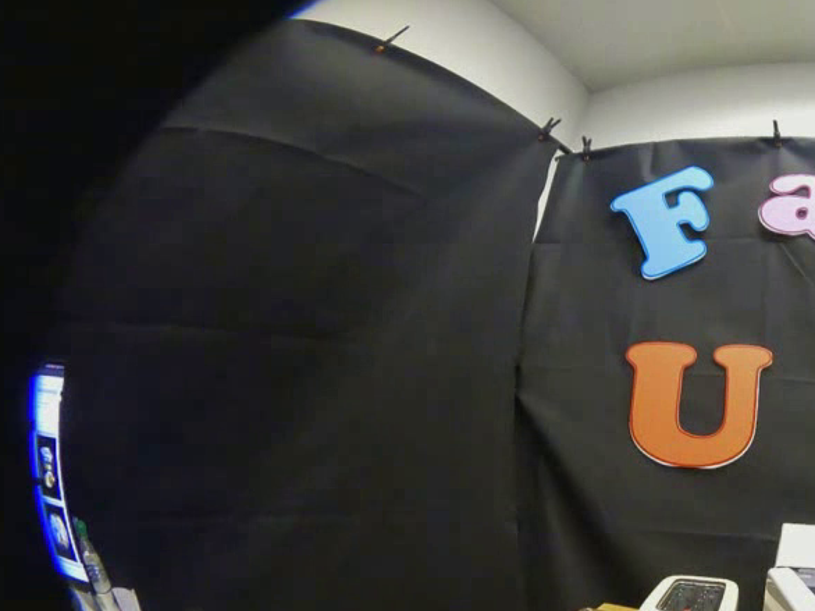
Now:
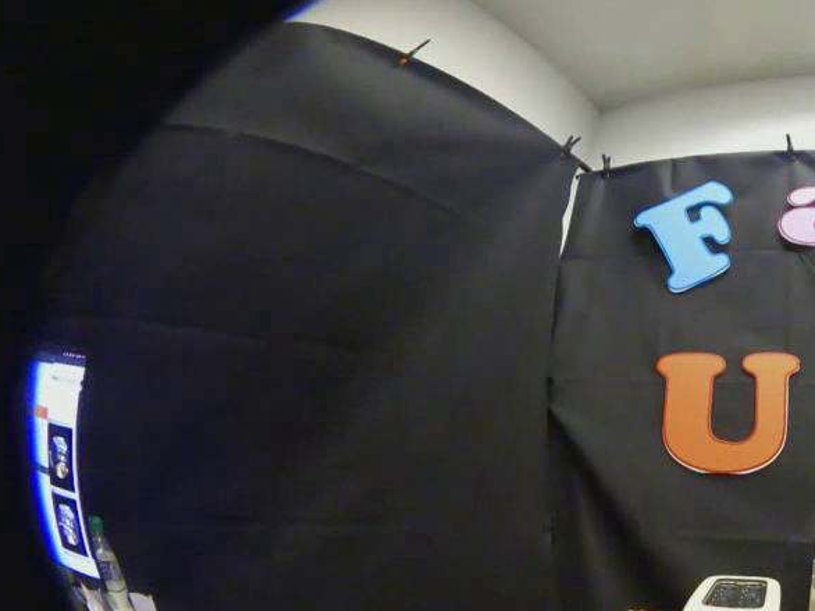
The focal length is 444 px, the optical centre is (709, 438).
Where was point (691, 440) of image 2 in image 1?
[659, 432]
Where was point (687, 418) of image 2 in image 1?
[655, 409]
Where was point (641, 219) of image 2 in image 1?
[618, 203]
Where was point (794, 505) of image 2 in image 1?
[760, 502]
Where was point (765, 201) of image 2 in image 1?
[747, 187]
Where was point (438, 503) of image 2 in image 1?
[404, 494]
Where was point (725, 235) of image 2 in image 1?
[703, 222]
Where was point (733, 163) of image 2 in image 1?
[716, 148]
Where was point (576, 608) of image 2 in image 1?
[541, 602]
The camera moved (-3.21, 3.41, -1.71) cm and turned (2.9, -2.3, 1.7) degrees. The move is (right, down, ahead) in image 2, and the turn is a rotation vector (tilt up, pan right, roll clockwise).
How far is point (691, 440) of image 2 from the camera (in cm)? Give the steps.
Same point in image 1: (659, 432)
Lens distortion: small
Without the rotation = (659, 432) rotated by (-2.9, 2.3, -1.7) degrees = (677, 456)
Shift in y = 456 - 440 = 16 px
Pixels from centre = 456 - 438 = 18 px
Depth = (focal length * move down - pixels from centre * move ahead) / shift = (444 * 3.41 - 18 * (-1.71)) / 16 = (1514.04 - (-30.78)) / 16 = 1544.82 / 16 = 96.6 cm
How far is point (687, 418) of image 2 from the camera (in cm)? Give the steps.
Same point in image 1: (655, 409)
Lens distortion: small
Without the rotation = (655, 409) rotated by (-2.9, 2.3, -1.7) degrees = (673, 433)
Shift in y = 433 - 418 = 15 px
Pixels from centre = 433 - 438 = -5 px
Depth = (focal length * move down - pixels from centre * move ahead) / shift = (444 * 3.41 - (-5) * (-1.71)) / 15 = (1514.04 - 8.55) / 15 = 1505.49 / 15 = 100.4 cm
